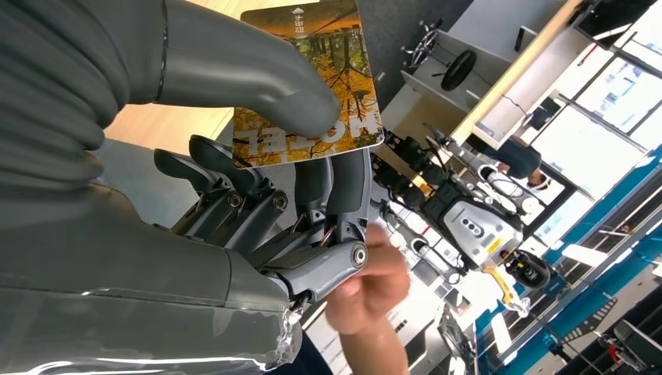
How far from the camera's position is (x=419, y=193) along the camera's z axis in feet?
5.50

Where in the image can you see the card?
(348, 69)
